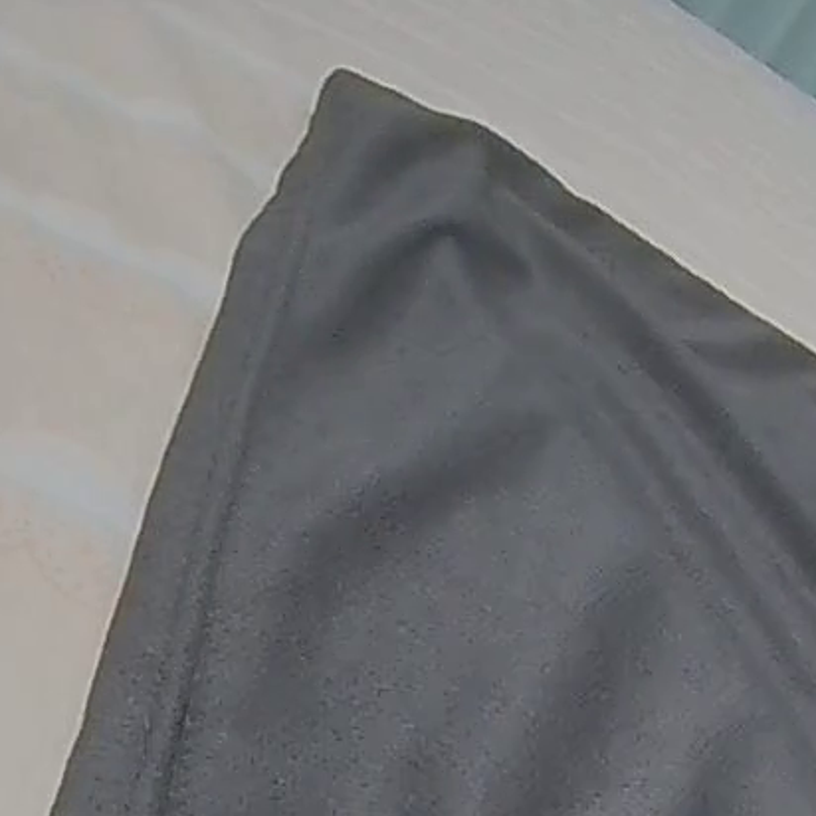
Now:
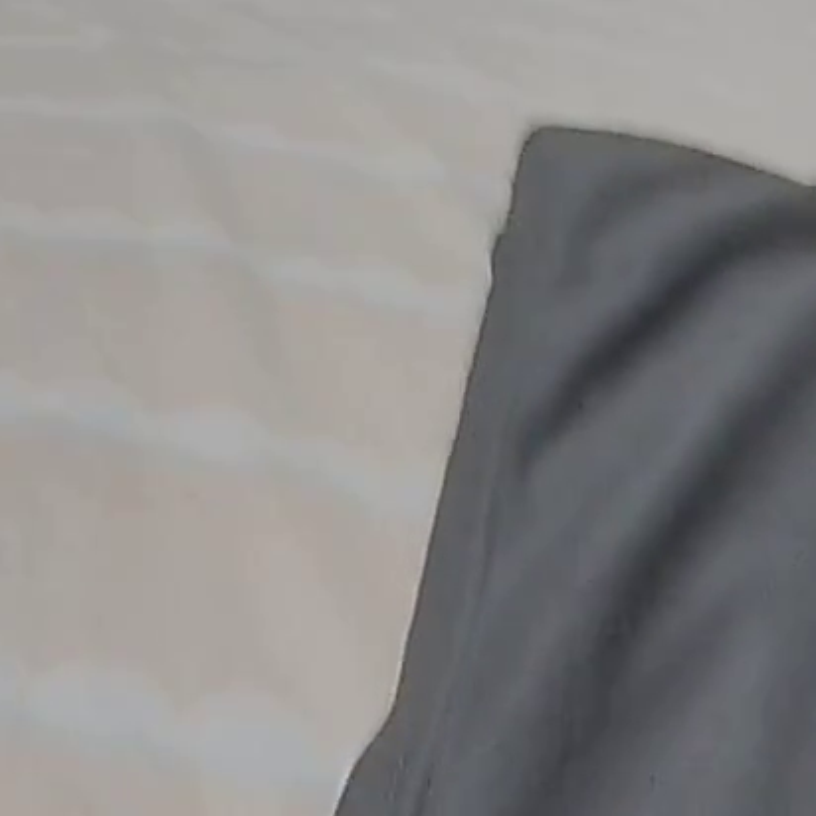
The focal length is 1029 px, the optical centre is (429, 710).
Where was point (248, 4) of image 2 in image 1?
out of view
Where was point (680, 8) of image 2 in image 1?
[521, 69]
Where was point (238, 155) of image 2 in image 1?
out of view
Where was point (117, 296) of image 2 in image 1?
out of view
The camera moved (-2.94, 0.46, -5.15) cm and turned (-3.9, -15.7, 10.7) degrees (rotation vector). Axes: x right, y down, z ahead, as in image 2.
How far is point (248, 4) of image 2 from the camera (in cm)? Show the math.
Match in image 1: out of view, so can't triangulate
Depth by eye ≈ 40.2 cm
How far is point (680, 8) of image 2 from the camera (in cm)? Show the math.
Match in image 1: (521, 69)
Lens distortion: too large to triangulate
Depth by eye ≈ 48.4 cm
